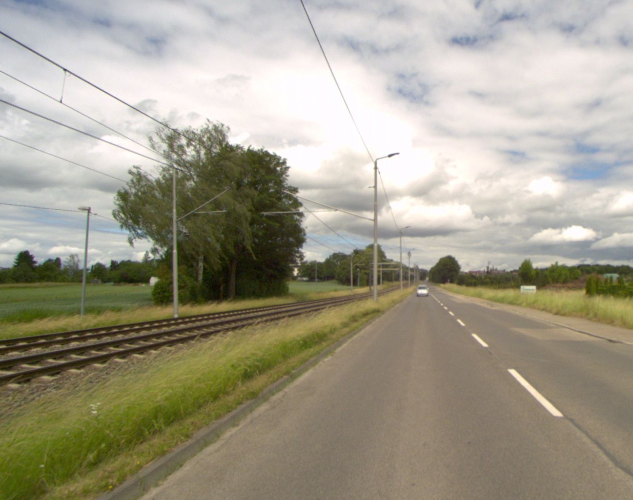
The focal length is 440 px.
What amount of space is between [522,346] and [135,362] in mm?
9537

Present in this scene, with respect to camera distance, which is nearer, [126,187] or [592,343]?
[592,343]

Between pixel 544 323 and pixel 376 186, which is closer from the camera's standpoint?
pixel 544 323

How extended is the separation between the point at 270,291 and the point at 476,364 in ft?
175

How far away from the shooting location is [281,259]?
53.8 m

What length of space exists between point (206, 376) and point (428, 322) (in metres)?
13.6

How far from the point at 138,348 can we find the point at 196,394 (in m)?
9.78

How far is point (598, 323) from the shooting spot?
604 inches

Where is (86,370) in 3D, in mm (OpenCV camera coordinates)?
(-4610, 2575, 10532)

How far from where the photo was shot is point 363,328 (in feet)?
54.5

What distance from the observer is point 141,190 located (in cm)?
4103

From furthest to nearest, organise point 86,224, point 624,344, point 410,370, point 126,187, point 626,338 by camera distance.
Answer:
point 126,187
point 86,224
point 626,338
point 624,344
point 410,370

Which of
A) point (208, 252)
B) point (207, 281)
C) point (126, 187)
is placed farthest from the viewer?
point (207, 281)

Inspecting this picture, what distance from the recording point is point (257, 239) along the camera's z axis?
170ft

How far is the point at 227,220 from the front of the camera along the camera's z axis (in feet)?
140

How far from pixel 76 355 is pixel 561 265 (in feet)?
251

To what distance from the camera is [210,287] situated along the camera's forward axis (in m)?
49.7

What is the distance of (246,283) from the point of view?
5309 cm

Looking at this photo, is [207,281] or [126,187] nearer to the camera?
[126,187]

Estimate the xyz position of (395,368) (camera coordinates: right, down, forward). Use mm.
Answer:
(1624, 2394, 8705)

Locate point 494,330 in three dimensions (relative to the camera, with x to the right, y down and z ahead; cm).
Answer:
(637, 283, 1475)

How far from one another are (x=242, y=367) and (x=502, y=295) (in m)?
35.6

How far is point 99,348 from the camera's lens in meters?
13.4
